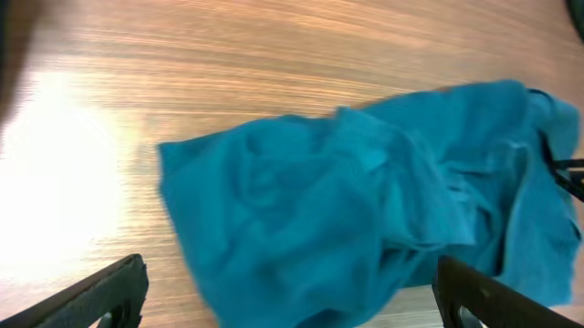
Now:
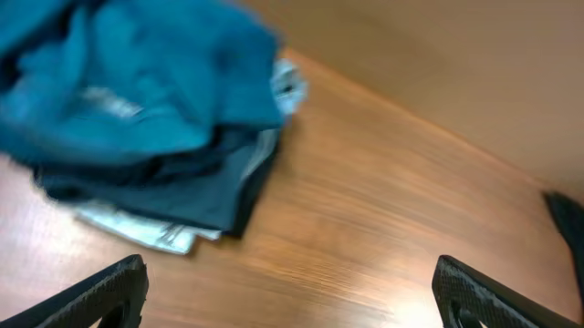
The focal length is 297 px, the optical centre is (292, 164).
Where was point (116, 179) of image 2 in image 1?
out of view
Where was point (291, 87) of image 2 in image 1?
out of view
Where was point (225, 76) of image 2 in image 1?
out of view
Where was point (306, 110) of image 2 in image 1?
out of view
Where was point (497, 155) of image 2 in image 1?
out of view
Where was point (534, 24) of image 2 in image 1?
out of view
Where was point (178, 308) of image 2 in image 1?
out of view
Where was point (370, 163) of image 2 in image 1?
out of view
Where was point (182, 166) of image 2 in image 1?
out of view
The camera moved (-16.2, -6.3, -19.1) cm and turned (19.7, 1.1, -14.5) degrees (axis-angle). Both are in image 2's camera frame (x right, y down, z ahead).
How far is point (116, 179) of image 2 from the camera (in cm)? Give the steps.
Match in image 1: out of view, so can't triangulate
Depth ≈ 26.3 cm
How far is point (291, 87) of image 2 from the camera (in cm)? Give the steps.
Match in image 1: out of view, so can't triangulate
Depth ≈ 39.1 cm
